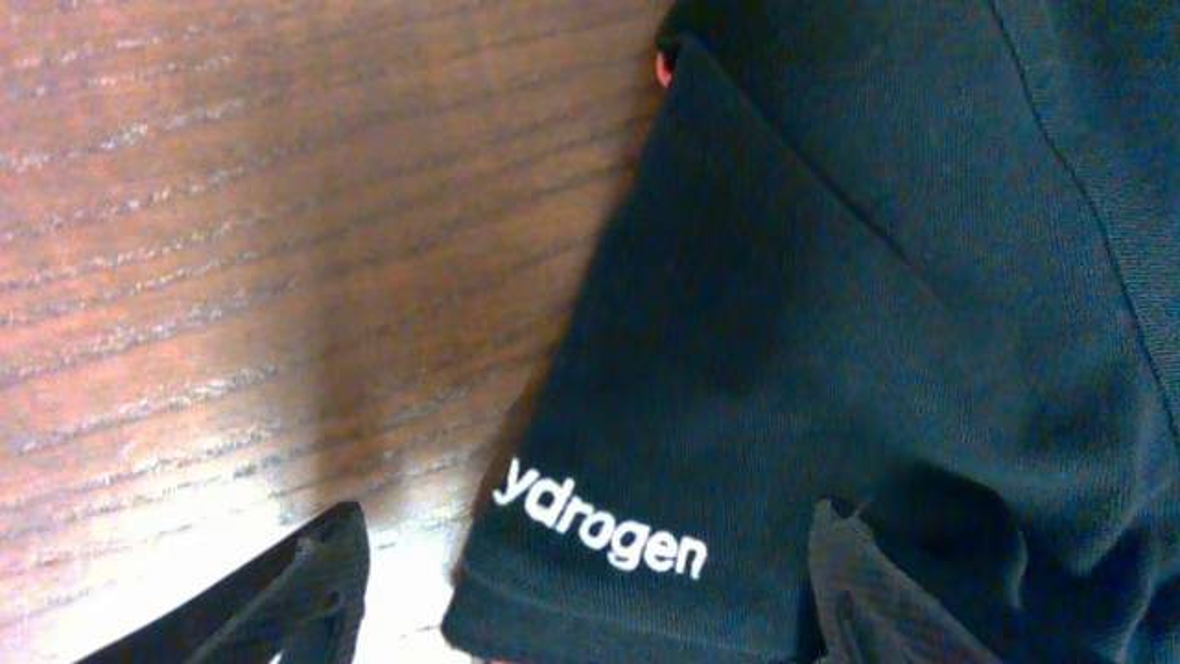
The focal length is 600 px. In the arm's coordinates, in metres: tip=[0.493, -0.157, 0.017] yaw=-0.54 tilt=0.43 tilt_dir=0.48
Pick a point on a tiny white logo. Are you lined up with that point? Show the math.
Tiny white logo: pixel (666, 552)
Going straight down, the gripper lands at: (565, 514)
Offset right in the picture ≈ 0.020 m
Offset up in the picture ≈ -0.010 m
Picture right, in the arm's axes = (cos(yaw), sin(yaw)) = (cos(-0.54), sin(-0.54)) = (0.858, -0.514)
Picture up, in the arm's axes = (-sin(yaw), cos(yaw)) = (0.514, 0.858)
Move = offset right × picture right + offset up × picture up = 0.020 × (0.858, -0.514) + (-0.010) × (0.514, 0.858) = (0.012, -0.019) m
Target = tip + move = (0.493, -0.157) + (0.012, -0.019) = (0.505, -0.176) m
Length of the move = √(0.012² + (-0.019)²) = 0.022 m
Lined up (within 0.02 m)? 0.022 ≥ 0.02, so no
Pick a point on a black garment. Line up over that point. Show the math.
Black garment: pixel (874, 334)
Going straight down, the gripper lands at: (565, 514)
Offset right in the picture ≈ 0.066 m
Offset up in the picture ≈ 0.032 m
Picture right, in the arm's axes = (cos(yaw), sin(yaw)) = (cos(-0.54), sin(-0.54)) = (0.858, -0.514)
Picture up, in the arm's axes = (-sin(yaw), cos(yaw)) = (0.514, 0.858)
Move = offset right × picture right + offset up × picture up = 0.066 × (0.858, -0.514) + 0.032 × (0.514, 0.858) = (0.073, -0.006) m
Target = tip + move = (0.493, -0.157) + (0.073, -0.006) = (0.566, -0.163) m
Length of the move = √(0.073² + (-0.006)²) = 0.073 m
Lined up already (within 0.02 m)? 0.073 ≥ 0.02, so no
